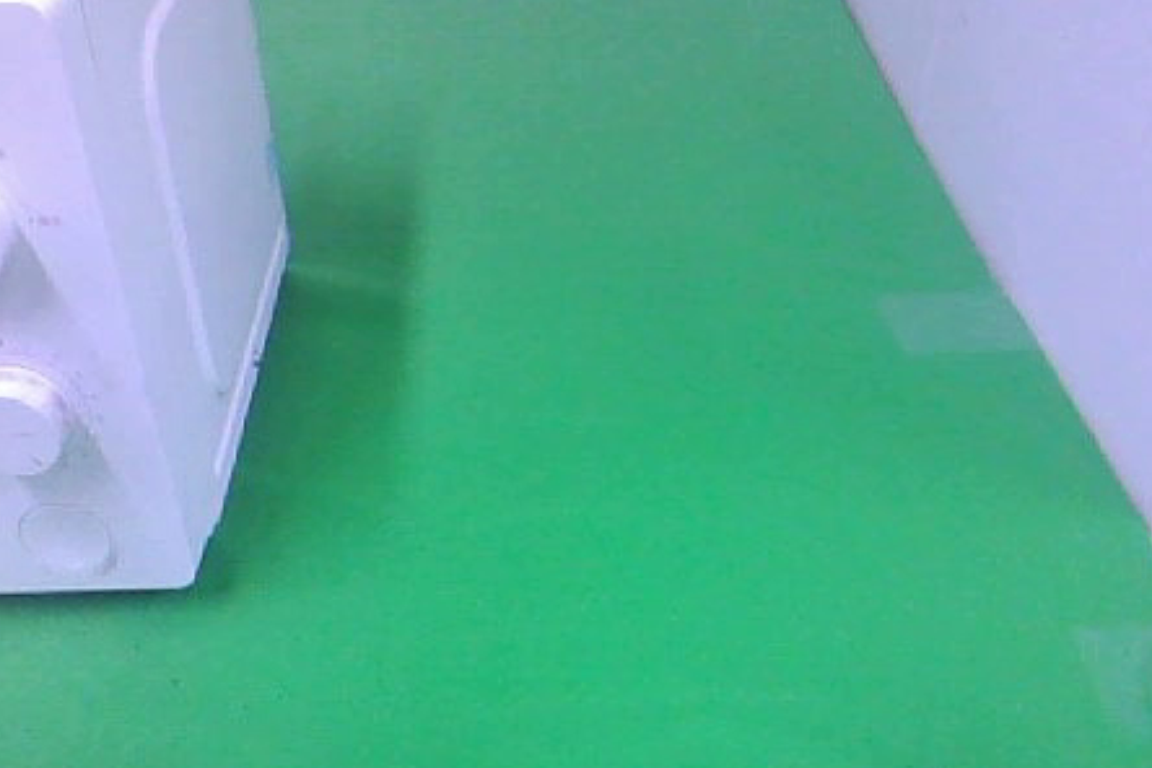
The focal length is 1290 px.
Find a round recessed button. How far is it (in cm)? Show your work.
Location: (66, 535)
Endpoints: (22, 540), (110, 540)
Span in the image = 110 - 22 = 88 px
Real span ~ 3.4 cm
Depth = focal length * real span / span in the image = 1290 * 3.4 / 88 = 49.8 cm
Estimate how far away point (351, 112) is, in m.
0.89
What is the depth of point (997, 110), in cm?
72.3
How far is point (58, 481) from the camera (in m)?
0.49
